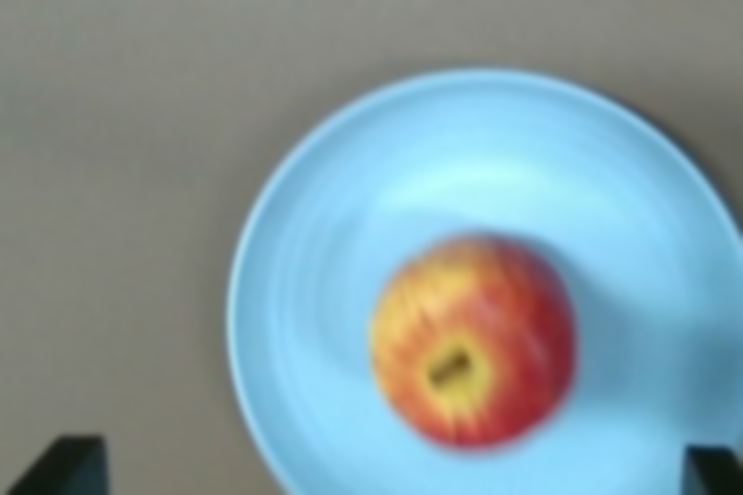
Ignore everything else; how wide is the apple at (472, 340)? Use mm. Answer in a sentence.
The real width of the apple at (472, 340) is roughly 70 millimeters.

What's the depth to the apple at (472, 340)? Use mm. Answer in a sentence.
In camera coordinates, the apple at (472, 340) has a depth of 325 millimeters.

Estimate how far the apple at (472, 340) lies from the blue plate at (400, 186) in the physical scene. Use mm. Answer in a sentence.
The blue plate at (400, 186) and the apple at (472, 340) sit about 76 millimeters from each other.

